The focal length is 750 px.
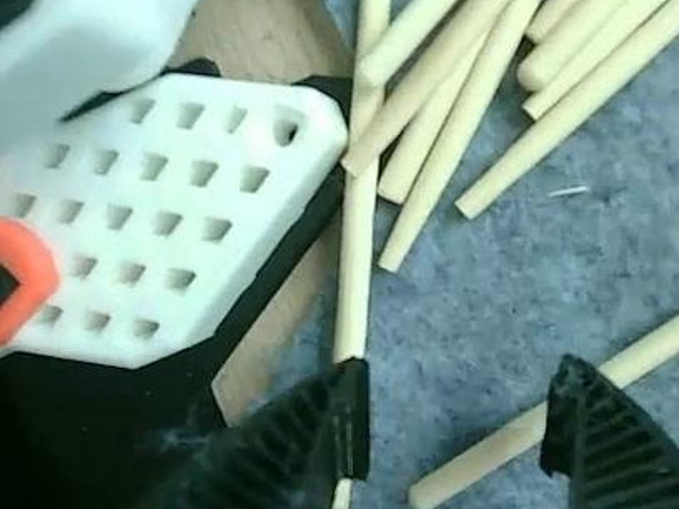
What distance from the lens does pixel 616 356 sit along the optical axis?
13.5 centimetres

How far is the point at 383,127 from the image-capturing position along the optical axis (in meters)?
0.135

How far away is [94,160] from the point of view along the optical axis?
14.1 centimetres

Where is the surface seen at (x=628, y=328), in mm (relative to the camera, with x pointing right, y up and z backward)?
(54, -14, -136)

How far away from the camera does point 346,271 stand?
14.1 centimetres

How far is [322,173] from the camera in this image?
0.142m

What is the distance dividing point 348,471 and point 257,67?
84 mm

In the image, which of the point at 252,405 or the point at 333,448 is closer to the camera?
the point at 333,448

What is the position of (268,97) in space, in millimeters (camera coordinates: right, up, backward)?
(-12, 28, -134)

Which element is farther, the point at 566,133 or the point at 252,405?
the point at 252,405

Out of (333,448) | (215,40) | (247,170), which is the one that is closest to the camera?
(333,448)

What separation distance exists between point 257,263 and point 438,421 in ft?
0.153

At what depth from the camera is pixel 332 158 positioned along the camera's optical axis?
0.461 ft

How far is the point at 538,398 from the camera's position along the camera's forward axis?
14.1 cm

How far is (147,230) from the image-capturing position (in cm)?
13.9

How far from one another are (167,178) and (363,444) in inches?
2.31

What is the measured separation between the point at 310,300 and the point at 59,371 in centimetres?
5.4

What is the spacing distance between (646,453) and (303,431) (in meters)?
0.047

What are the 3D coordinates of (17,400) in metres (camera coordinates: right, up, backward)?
(-0.067, -0.030, -0.166)

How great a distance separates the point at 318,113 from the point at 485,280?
44 millimetres

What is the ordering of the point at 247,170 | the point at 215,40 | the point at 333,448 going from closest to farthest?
the point at 333,448 → the point at 247,170 → the point at 215,40

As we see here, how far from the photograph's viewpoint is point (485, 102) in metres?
0.136

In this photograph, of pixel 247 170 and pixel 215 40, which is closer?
pixel 247 170
